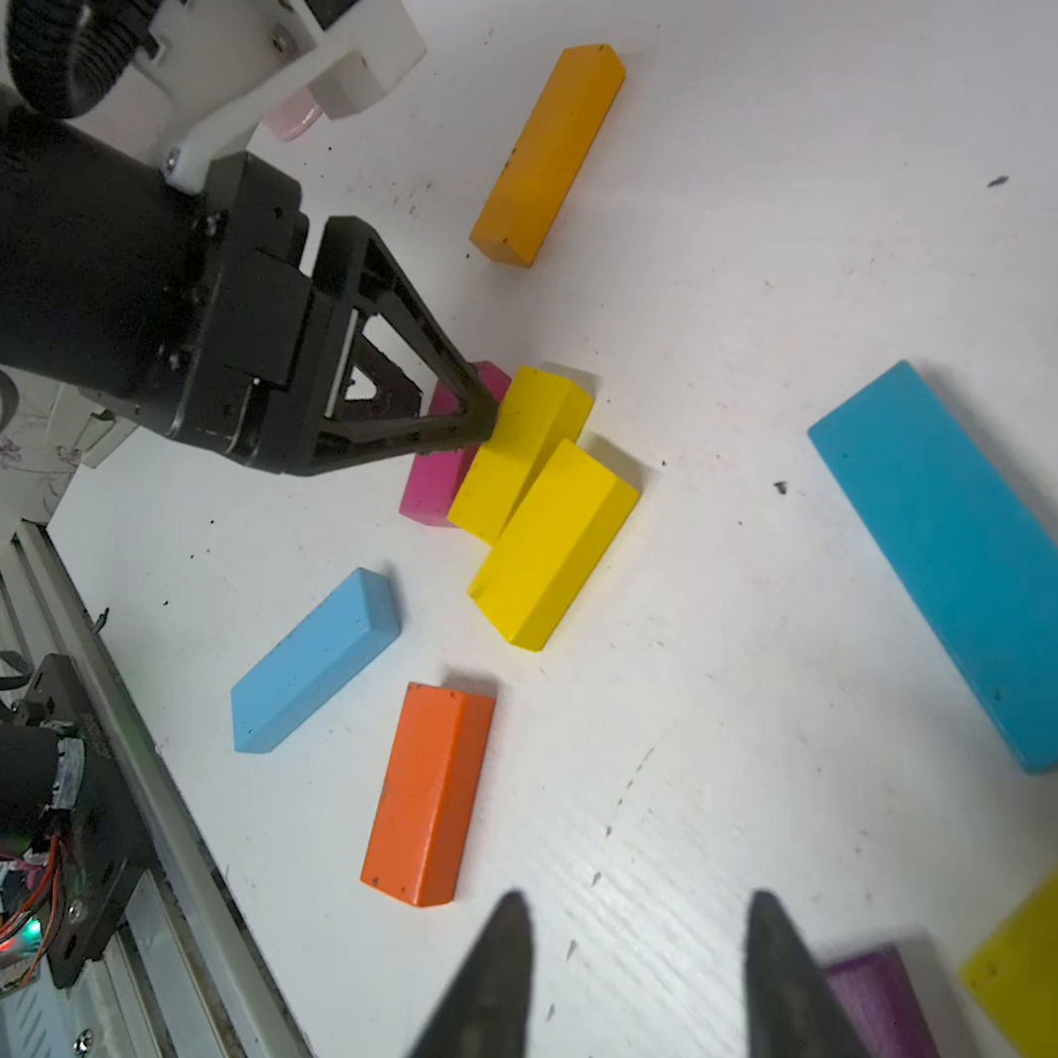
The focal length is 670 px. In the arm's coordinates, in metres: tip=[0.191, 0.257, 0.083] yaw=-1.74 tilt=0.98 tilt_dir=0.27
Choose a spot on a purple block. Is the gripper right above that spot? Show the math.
Purple block: pixel (870, 982)
Spot straight below the gripper: (799, 895)
Gap right in the picture ≈ 0.018 m
Gap up in the picture ≈ -0.012 m
Picture right, in the arm's axes = (cos(yaw), sin(yaw)) = (cos(-1.74), sin(-1.74)) = (-0.168, -0.986)
Picture up, in the arm's axes = (-sin(yaw), cos(yaw)) = (0.986, -0.168)
Move = gap right × picture right + gap up × picture up = 0.018 × (-0.168, -0.986) + (-0.012) × (0.986, -0.168) = (-0.015, -0.016) m
Target = tip + move = (0.191, 0.257) + (-0.015, -0.016) = (0.176, 0.241) m
Length of the move = √((-0.015)² + (-0.016)²) = 0.022 m
Lined up (within 0.02 m)? 0.022 ≥ 0.02, so no
